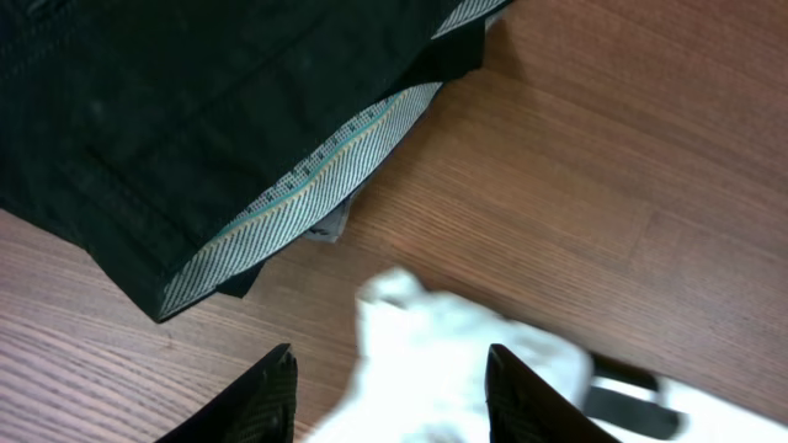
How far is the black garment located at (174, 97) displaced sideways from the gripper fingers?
Left by 77 millimetres

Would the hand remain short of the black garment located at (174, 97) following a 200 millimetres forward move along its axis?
No

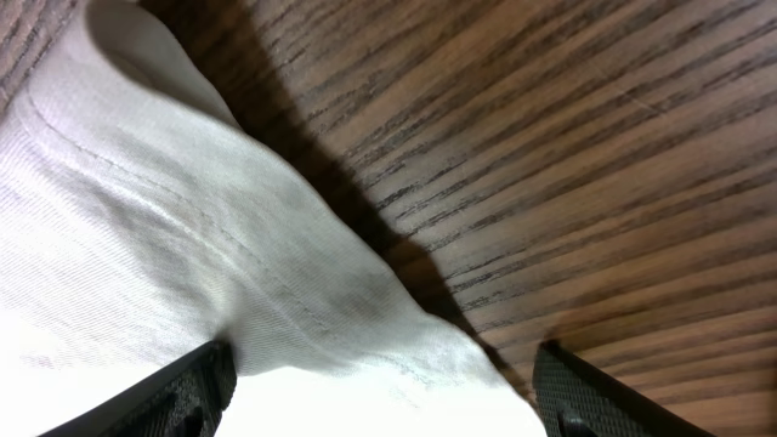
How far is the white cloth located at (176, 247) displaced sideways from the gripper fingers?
Left by 40 millimetres

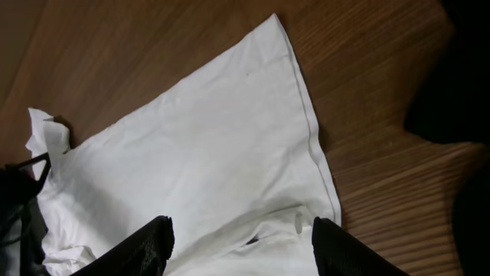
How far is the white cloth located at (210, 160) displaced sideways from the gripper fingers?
Left by 42 millimetres

